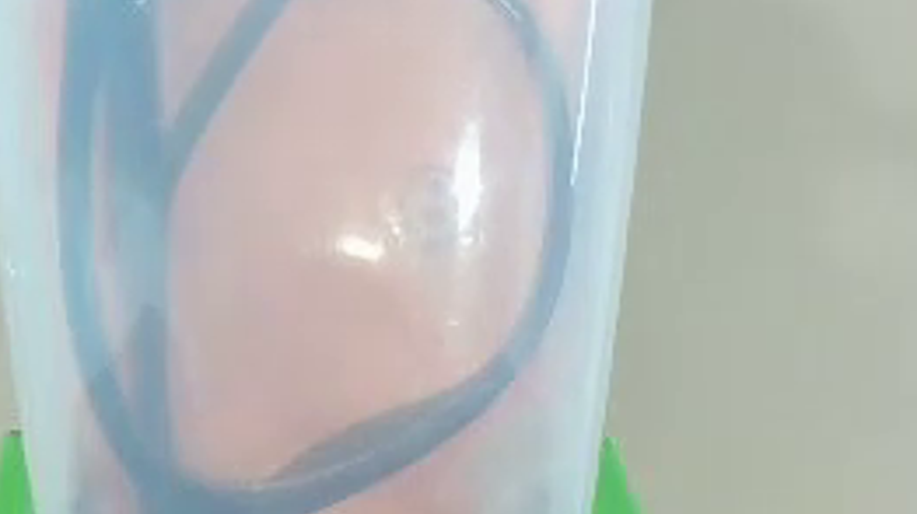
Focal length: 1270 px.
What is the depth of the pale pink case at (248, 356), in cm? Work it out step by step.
True size ≈ 5.4 cm
Edges: (15, 356), (607, 356)
Size in the image = 607 − 15 = 592 px
Distance from the camera = focal length × true size / size in the image = 1270 × 5.4 / 592 = 11.6 cm
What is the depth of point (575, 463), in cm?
11.7
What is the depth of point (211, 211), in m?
0.107
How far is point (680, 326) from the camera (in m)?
0.325
